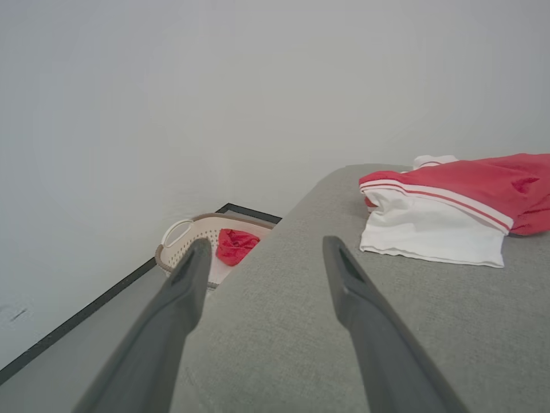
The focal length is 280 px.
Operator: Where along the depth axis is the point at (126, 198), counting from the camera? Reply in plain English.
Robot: Depth: 83.0 cm.
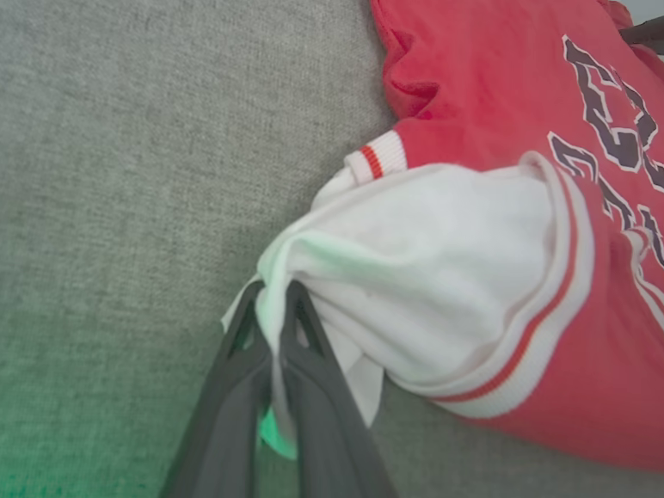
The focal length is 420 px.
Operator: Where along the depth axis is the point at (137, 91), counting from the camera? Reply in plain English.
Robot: Depth: 9.3 cm.
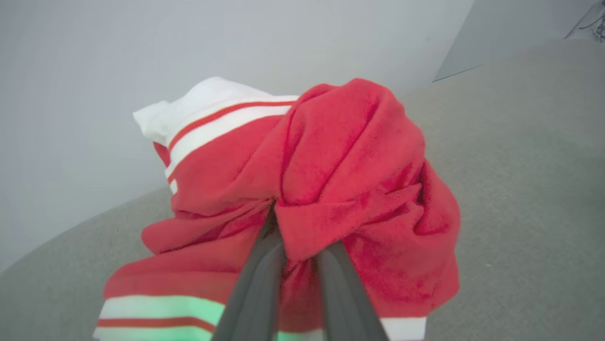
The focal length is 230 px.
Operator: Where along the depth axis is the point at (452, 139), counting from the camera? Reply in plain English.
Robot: Depth: 29.6 cm.
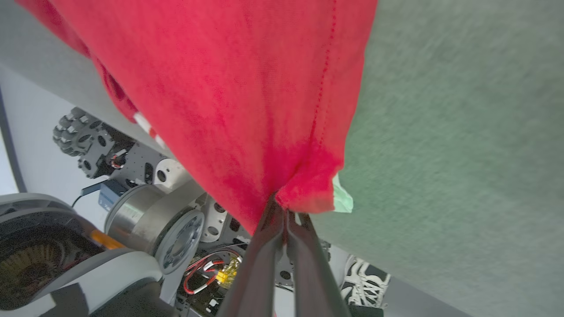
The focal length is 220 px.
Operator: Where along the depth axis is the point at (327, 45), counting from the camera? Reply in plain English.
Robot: Depth: 8.6 cm.
